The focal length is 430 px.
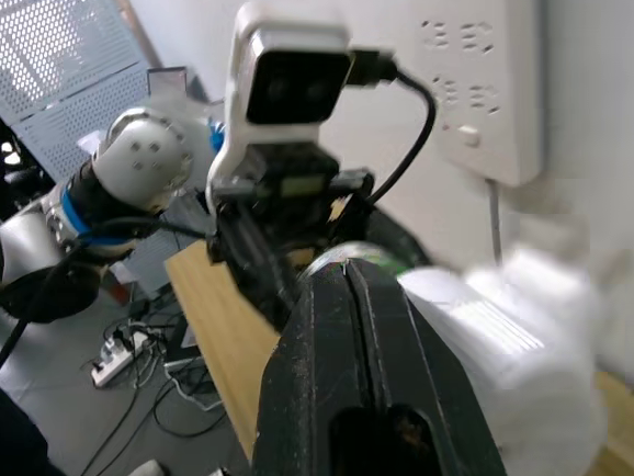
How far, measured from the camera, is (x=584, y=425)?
0.10 metres

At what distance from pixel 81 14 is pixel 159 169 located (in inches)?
49.32

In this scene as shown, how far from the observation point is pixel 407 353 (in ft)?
0.22

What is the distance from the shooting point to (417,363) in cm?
6.5

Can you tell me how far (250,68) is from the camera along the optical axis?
0.17 m

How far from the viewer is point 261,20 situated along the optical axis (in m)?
0.16

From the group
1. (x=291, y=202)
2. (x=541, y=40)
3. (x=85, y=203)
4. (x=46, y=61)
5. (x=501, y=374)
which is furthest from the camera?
(x=46, y=61)

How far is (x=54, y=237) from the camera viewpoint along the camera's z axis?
0.30 metres

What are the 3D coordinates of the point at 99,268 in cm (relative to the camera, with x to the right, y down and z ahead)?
(-16.5, 2.3, 32.2)

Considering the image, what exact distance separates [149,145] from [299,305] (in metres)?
0.23

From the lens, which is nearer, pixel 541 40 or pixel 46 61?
pixel 541 40

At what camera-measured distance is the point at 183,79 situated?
43.91 inches

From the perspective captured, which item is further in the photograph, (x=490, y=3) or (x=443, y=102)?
(x=443, y=102)

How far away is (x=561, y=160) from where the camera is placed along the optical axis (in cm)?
28.8

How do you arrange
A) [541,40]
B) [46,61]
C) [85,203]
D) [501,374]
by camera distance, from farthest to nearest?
[46,61] > [85,203] > [541,40] > [501,374]

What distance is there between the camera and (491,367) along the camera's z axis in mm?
86

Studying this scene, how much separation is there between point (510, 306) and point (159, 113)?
251mm

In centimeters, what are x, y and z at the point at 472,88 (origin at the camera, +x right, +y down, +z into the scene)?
(10.1, -9.7, 27.6)

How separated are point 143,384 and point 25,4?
1.18 m

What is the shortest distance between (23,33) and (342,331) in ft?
4.91

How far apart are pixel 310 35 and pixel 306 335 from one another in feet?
0.46

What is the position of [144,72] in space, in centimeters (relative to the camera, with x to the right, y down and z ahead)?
(-55.1, -52.7, 134.1)

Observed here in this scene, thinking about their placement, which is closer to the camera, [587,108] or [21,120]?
[587,108]
